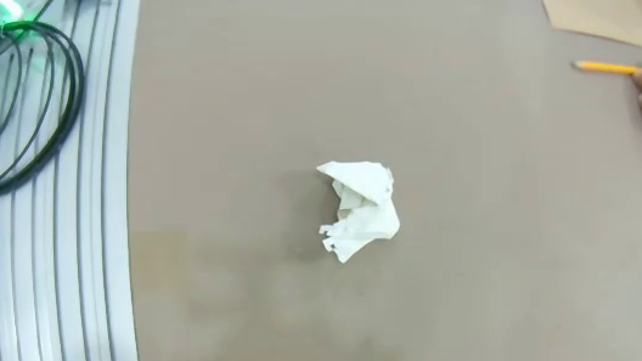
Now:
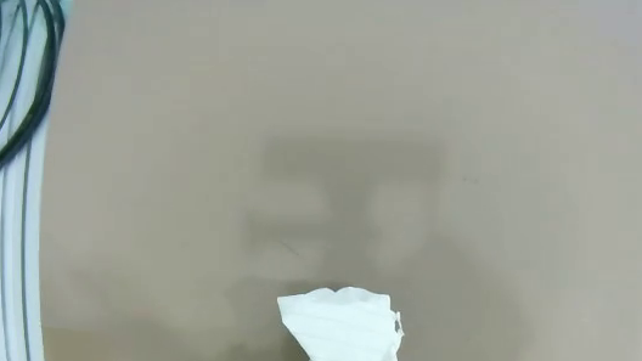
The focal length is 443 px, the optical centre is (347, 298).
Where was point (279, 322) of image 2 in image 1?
[311, 195]
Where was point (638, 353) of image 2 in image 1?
[545, 197]
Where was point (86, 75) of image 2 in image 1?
[158, 64]
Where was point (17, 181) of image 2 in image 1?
[47, 186]
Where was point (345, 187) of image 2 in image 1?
[339, 113]
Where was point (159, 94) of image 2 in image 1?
[215, 71]
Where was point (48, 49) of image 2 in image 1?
[68, 80]
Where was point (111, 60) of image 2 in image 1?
[176, 54]
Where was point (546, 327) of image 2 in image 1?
[476, 182]
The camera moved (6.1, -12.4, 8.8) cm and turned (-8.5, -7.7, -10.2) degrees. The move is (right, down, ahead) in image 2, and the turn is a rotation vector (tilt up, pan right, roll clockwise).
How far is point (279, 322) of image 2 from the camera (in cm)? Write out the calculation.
In image 1: (311, 195)
Lens distortion: small
Without the rotation = (311, 195) rotated by (8.5, 7.7, 10.2) degrees = (396, 123)
Shift in y = 123 - 322 = -199 px
Pixels from centre = 123 - 298 = -175 px
Depth = (focal length × move down - pixels from centre × move ahead) / shift = (443 × (-12.4) - (-175) × 8.8) / (-199) = (-5493.2 - (-1540)) / (-199) = -3953.2 / (-199) = 19.9 cm
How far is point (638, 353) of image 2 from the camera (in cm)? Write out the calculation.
In image 1: (545, 197)
Lens distortion: too large to triangulate
Depth by eye ≈ 20.1 cm
